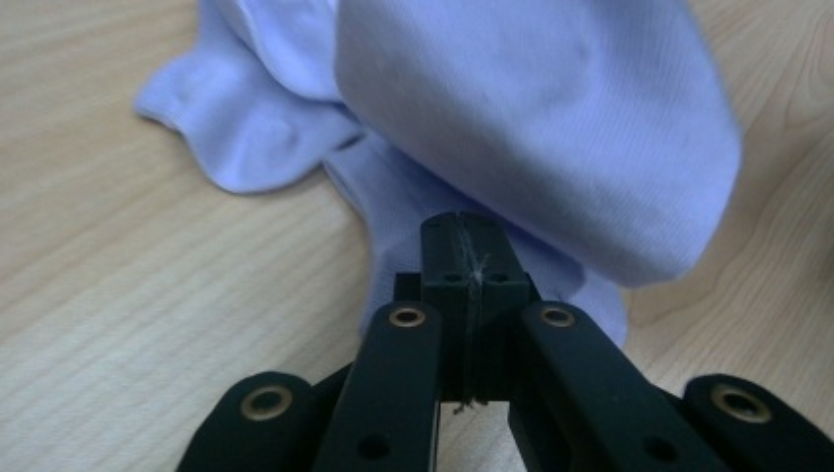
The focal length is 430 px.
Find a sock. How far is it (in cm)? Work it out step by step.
Pixel: (262, 132)
Endpoints: (200, 163), (271, 76)
Apparent size = sqrt((271 - 200)^2 + (163 - 76)^2) = 112 px
Physical size: about 3.7 cm
Depth = focal length * physical size / apparent size = 430 * 3.7 / 112 = 14.2 cm
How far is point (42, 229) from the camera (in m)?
0.118
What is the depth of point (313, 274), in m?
0.121
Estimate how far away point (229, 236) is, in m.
0.124
